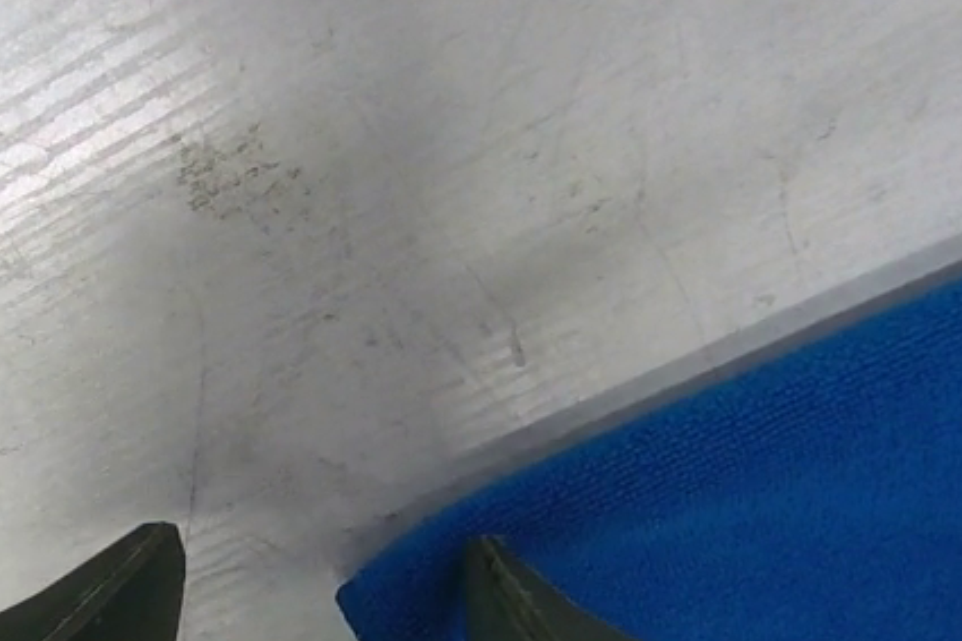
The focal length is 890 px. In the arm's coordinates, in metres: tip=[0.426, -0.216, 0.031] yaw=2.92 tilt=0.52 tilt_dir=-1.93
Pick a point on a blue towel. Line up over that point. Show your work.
Blue towel: at (838, 528)
Going straight down, the gripper lands at: (316, 512)
Error right in the image ≈ 0.098 m
Error up in the image ≈ -0.004 m
Image right, in the arm's axes = (cos(yaw), sin(yaw)) = (cos(2.92), sin(2.92)) = (-0.976, 0.220)
Image up, in the arm's axes = (-sin(yaw), cos(yaw)) = (-0.220, -0.976)
Move = error right * image right + error up * image up = 0.098 * (-0.976, 0.220) + (-0.004) * (-0.220, -0.976) = (-0.095, 0.025) m
New position = tip + move = (0.426, -0.216) + (-0.095, 0.025) = (0.331, -0.191) m
Length of the move = sqrt((-0.095)^2 + 0.025^2) = 0.098 m
Lined up already (within 0.02 m)? 0.098 >= 0.02, so no
